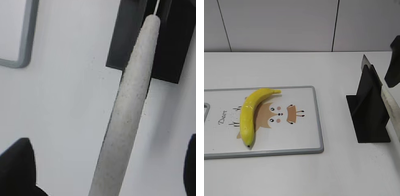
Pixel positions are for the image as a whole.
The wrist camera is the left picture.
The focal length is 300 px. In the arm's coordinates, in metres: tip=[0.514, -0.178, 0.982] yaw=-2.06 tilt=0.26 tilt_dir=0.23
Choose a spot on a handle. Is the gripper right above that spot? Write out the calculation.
Handle: pixel (124, 116)
Going straight down, the gripper lands at: (126, 118)
Gap right in the image ≈ -0.001 m
Gap up in the image ≈ 0.002 m
Image right, in the arm's axes = (cos(yaw), sin(yaw)) = (cos(-2.06), sin(-2.06)) = (-0.470, -0.883)
Image up, in the arm's axes = (-sin(yaw), cos(yaw)) = (0.883, -0.470)
Move = gap right × image right + gap up × image up = -0.001 × (-0.470, -0.883) + 0.002 × (0.883, -0.470) = (0.002, 0.000) m
Goal = tip + move = (0.514, -0.178) + (0.002, 0.000) = (0.516, -0.178) m
Distance to move = √(0.002² + 0.000²) = 0.002 m
Lined up (within 0.02 m)? 0.002 < 0.02, so yes
